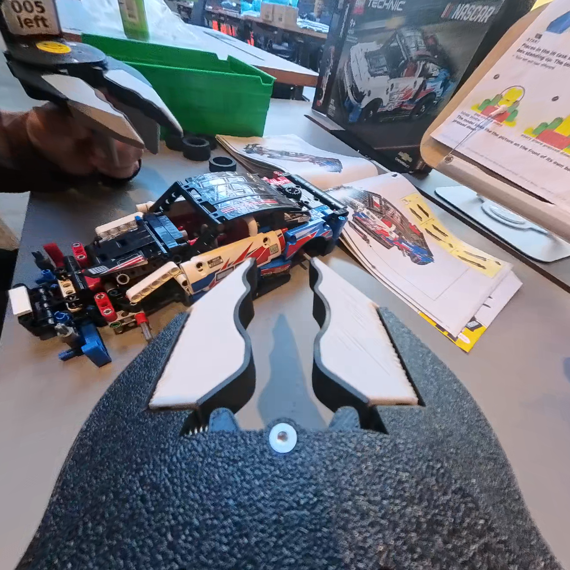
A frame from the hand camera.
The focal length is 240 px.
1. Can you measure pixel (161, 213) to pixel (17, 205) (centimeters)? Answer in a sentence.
The vector from pixel (161, 213) to pixel (17, 205) has a length of 165.1 cm.
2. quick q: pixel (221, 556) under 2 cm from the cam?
No.
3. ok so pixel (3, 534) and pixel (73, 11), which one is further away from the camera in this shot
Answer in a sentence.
Seen from the camera, of pixel (3, 534) and pixel (73, 11) the further one is pixel (73, 11).
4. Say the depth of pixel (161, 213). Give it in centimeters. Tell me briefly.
The photo places pixel (161, 213) at a depth of 20.9 cm.
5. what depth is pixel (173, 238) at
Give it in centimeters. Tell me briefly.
The distance between the lens and pixel (173, 238) is 18.9 cm.
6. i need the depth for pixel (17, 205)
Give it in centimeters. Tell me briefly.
Pixel (17, 205) appears at a camera distance of 122.0 cm.
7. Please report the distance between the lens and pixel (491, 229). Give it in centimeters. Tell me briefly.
Pixel (491, 229) has a depth from the camera of 40.3 cm.
